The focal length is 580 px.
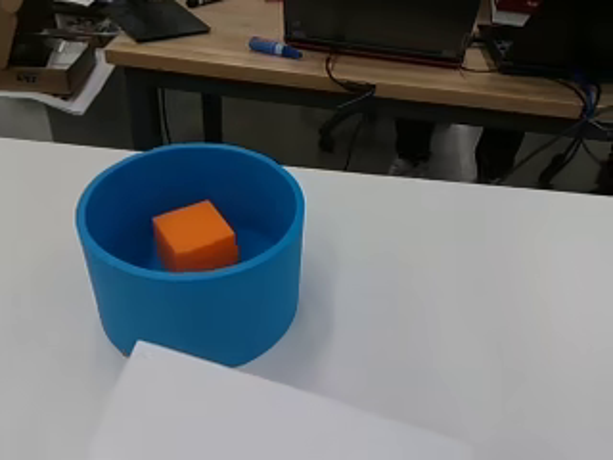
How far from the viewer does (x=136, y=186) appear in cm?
48.6

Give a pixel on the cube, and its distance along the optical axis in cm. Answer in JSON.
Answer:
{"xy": [196, 234], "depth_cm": 46.1}

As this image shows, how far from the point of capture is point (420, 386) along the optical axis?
44.6 cm

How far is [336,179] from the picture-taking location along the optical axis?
64.5 cm

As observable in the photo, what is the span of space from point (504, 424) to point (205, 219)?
0.906 ft

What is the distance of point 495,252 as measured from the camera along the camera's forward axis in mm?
568

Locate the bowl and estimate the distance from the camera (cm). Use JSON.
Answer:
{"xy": [205, 303], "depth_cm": 39.3}

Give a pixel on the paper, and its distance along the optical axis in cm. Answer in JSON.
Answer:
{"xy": [240, 418], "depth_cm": 25.5}

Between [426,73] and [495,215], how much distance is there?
633 mm

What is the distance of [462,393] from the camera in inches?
17.45

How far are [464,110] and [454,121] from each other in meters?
0.029

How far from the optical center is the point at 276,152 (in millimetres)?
2208

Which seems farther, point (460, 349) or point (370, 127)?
point (370, 127)

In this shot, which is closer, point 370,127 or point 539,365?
point 539,365

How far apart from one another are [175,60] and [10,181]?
0.606 m

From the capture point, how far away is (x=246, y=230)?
539mm

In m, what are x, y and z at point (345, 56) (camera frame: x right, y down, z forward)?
(0.075, -0.359, 1.205)

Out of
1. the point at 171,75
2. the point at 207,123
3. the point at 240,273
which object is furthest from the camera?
the point at 207,123

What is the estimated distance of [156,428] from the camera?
249 millimetres

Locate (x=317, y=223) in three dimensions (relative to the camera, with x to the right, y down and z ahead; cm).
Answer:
(0.8, -0.7, 58.6)
